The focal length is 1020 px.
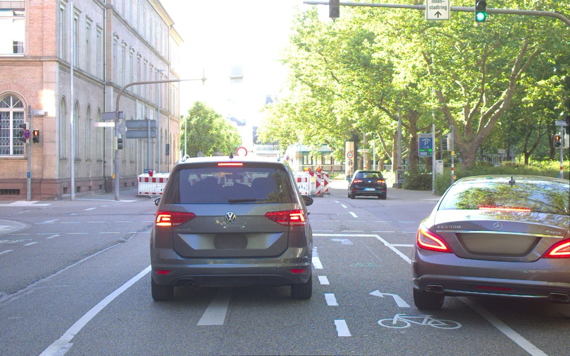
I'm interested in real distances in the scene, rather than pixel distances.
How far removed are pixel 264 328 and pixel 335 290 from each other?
2967 mm

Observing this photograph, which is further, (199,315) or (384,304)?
(384,304)

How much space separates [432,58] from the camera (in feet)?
164

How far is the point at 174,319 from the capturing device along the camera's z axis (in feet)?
33.1

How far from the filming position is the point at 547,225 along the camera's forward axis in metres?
9.40

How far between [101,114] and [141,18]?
14.4 meters

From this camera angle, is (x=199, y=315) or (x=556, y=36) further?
(x=556, y=36)

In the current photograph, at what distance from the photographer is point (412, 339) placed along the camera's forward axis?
9056 mm

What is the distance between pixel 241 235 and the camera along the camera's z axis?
10518 mm

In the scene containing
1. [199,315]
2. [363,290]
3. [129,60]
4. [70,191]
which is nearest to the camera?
[199,315]

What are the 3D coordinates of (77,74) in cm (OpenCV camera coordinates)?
(-921, -446, 4548)

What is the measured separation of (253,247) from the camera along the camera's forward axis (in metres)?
10.6

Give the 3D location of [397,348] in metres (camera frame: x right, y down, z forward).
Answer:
(0.96, 1.45, 8.52)

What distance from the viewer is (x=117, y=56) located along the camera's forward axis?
182 feet

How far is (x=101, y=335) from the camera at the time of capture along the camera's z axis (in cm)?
923

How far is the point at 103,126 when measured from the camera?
171 feet

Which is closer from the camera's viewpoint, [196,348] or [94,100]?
[196,348]

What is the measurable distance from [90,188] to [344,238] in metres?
29.2

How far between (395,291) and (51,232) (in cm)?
1303

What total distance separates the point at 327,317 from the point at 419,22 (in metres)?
36.9

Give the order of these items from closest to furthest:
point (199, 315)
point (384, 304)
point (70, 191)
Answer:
point (199, 315) → point (384, 304) → point (70, 191)

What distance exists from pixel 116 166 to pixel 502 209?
45505 millimetres

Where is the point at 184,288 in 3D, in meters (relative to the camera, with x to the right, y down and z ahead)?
(-1.12, 1.29, 11.53)
